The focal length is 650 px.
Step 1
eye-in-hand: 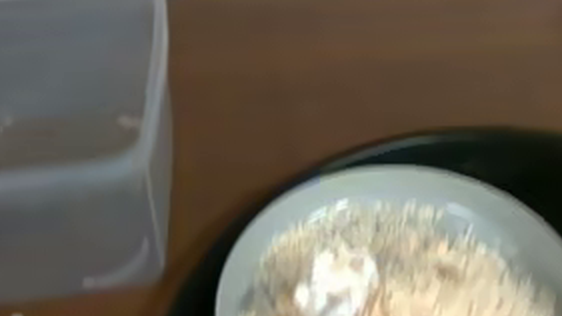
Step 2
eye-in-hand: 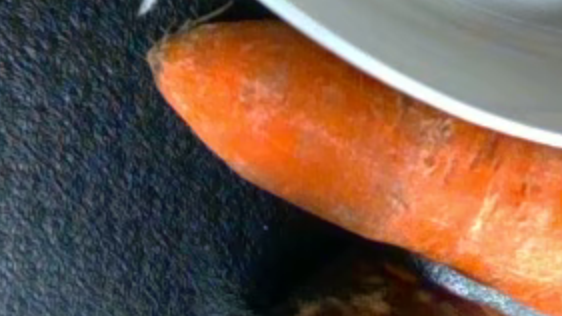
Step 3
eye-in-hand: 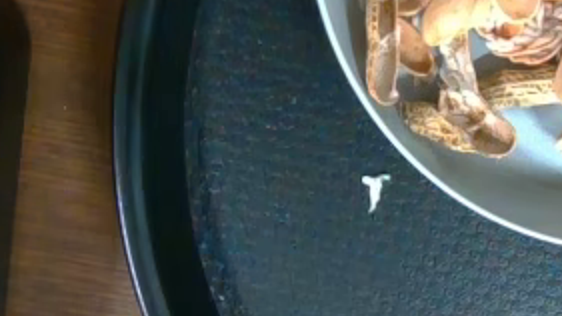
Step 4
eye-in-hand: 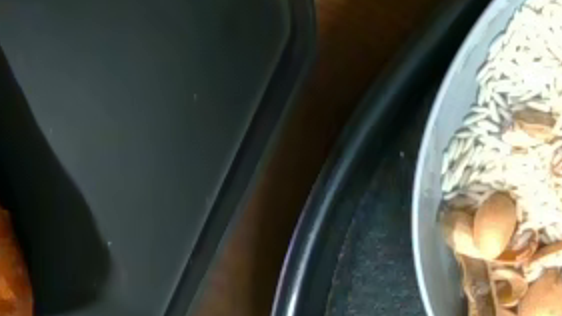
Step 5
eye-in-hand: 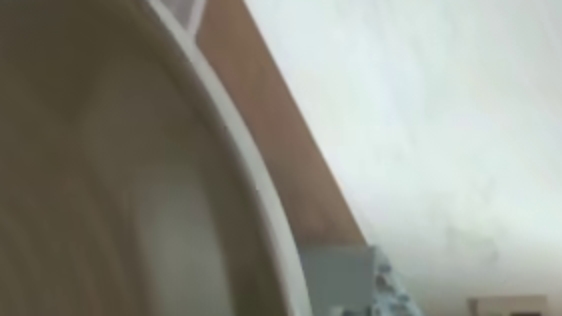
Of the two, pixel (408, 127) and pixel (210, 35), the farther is pixel (408, 127).
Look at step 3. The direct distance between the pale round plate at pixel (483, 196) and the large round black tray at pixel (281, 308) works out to 7.5 centimeters.
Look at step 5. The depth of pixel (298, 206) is 75.6 centimeters.
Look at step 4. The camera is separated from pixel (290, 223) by 20.7 centimeters.
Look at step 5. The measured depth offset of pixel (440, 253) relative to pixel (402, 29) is 32.9 centimeters.
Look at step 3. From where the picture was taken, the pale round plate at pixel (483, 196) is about 18.3 centimeters away.
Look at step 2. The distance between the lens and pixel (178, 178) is 9.3 centimeters.
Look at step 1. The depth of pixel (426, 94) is 47.9 centimeters.
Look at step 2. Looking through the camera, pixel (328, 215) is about 7.6 centimeters away.
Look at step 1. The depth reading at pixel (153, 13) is 42.4 centimeters.
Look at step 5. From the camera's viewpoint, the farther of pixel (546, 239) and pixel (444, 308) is pixel (444, 308).
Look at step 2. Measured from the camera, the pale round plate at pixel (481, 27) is 8.0 centimeters away.
